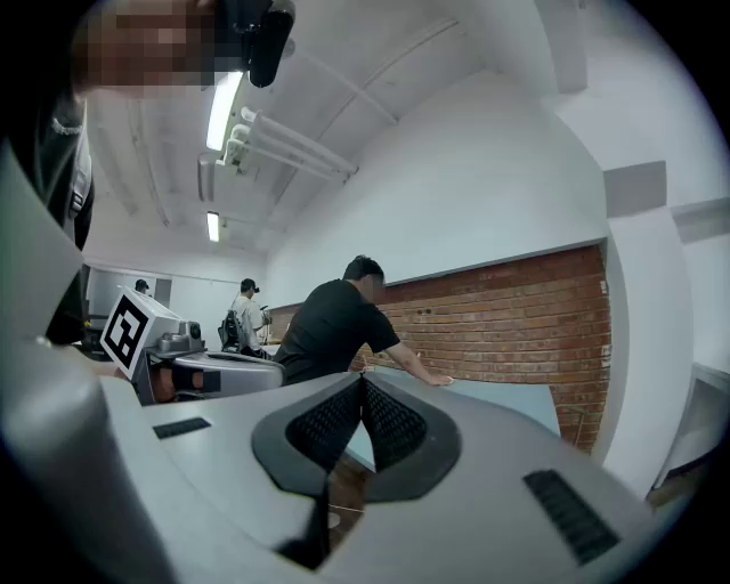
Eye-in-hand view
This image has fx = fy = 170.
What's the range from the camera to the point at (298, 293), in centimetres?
253.5 centimetres
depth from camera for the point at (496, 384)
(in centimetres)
75.8 centimetres
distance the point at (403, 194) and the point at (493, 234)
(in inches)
29.9 inches
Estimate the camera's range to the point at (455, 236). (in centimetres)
92.3 centimetres
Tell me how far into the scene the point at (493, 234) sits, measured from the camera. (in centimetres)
76.7 centimetres
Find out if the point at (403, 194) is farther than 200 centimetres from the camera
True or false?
false
